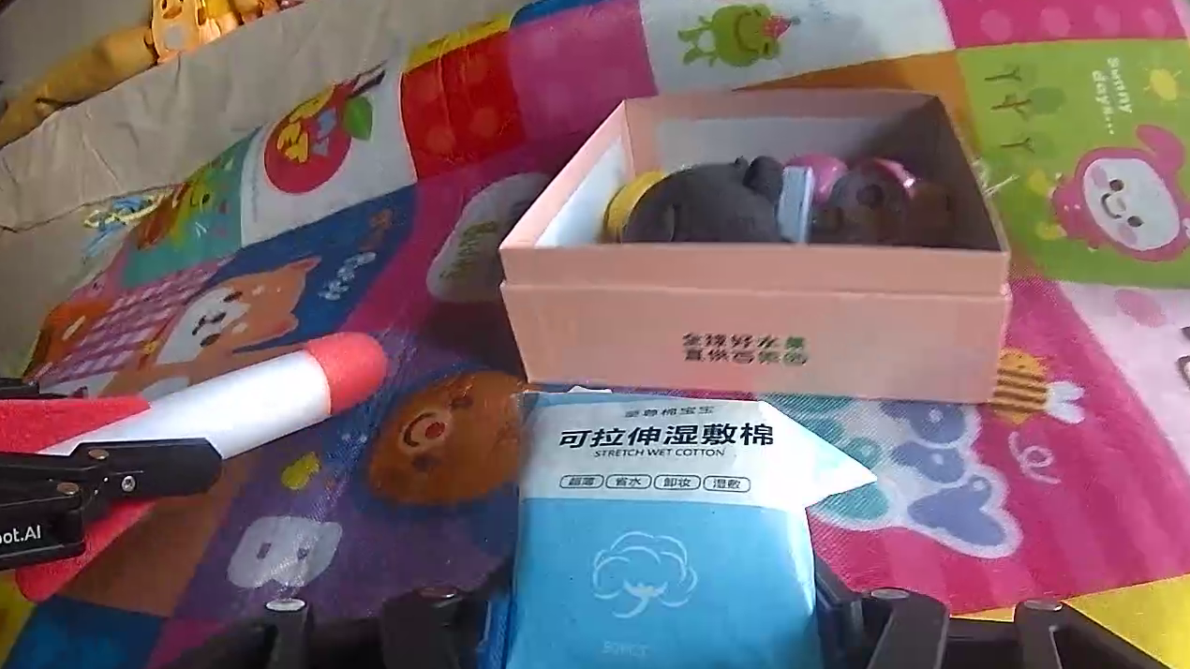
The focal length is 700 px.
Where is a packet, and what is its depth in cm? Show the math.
Location: (664, 631)
Endpoints: (514, 571), (814, 611)
Apparent size = sqrt((814 - 514)**2 + (611 - 571)**2) = 303 px
Actual size ~ 4.7 cm
Distance from the camera = focal length * actual size / apparent size = 700 * 4.7 / 303 = 10.9 cm
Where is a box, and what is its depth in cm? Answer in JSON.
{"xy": [717, 318], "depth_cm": 26.6}
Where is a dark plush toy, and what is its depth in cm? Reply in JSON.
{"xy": [706, 203], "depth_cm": 27.9}
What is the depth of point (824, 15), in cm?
40.3
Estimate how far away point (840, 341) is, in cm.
26.1
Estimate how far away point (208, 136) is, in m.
1.190
